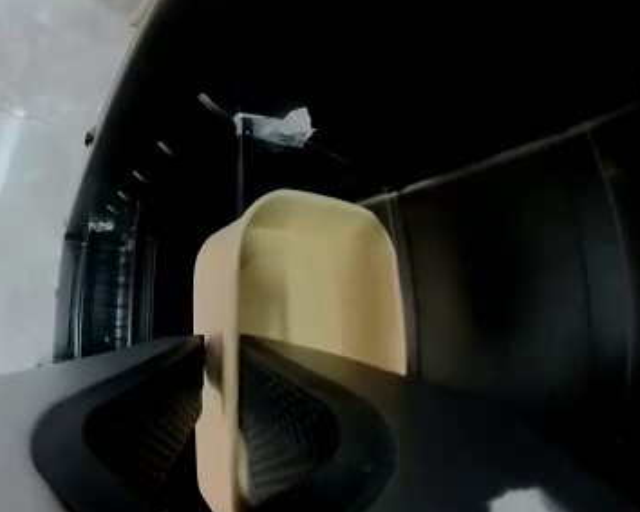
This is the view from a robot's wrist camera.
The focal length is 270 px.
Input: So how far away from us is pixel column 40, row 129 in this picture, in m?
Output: around 0.422 m
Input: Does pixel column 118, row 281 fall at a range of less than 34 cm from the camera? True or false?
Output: false
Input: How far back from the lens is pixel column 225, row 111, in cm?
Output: around 14.6 cm
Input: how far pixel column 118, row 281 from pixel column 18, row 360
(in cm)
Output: around 32.9 cm
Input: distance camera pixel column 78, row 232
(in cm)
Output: around 40.8 cm
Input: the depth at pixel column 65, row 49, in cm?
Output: around 44.6 cm
